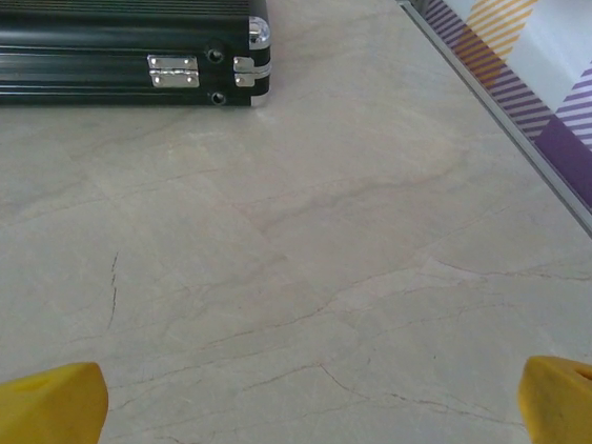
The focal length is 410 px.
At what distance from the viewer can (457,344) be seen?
0.696ft

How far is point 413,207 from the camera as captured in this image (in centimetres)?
27.2

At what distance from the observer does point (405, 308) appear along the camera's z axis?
0.733 feet

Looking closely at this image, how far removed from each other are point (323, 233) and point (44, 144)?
0.197 m

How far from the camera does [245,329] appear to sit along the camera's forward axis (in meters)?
0.209

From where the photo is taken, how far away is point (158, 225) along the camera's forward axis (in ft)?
0.806

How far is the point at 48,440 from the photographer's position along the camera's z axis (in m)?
0.076

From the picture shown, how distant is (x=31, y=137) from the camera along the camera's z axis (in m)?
0.284

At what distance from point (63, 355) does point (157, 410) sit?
0.054 meters

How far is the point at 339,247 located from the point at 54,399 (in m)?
0.183

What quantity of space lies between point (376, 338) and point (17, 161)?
0.250 meters

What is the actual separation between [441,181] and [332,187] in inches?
3.11

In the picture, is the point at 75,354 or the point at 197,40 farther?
the point at 197,40

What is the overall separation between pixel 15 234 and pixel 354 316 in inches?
7.67

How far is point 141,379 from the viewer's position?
0.190m

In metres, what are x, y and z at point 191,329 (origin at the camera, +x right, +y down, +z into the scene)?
(-0.052, 0.054, 0.207)

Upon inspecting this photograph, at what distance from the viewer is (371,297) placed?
226 mm

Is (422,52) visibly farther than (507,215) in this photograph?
Yes

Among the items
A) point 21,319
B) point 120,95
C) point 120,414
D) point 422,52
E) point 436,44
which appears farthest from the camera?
point 436,44

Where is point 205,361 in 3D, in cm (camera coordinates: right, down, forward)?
(-4.3, 6.7, 19.7)

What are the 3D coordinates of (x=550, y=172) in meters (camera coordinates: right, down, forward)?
(0.200, -0.039, 0.319)

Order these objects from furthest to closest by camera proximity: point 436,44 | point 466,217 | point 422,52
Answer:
point 436,44 > point 422,52 > point 466,217

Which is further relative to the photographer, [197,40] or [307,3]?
[307,3]
